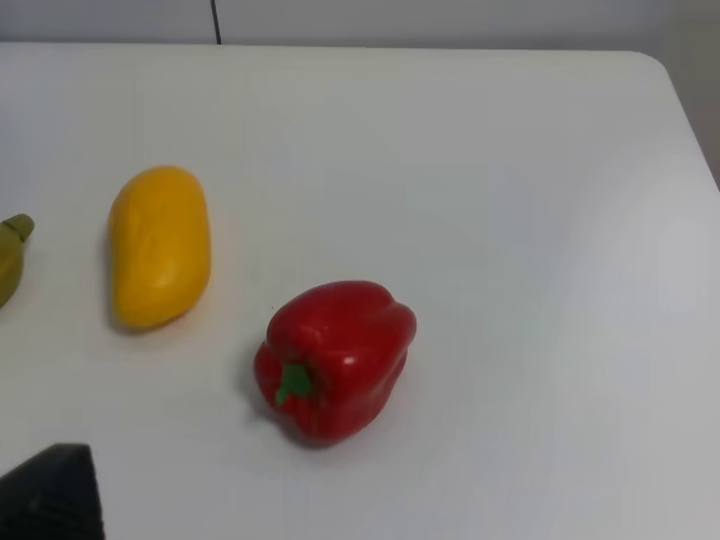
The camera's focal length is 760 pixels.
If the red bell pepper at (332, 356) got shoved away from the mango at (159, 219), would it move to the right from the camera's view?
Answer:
yes
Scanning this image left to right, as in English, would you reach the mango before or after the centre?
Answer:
before
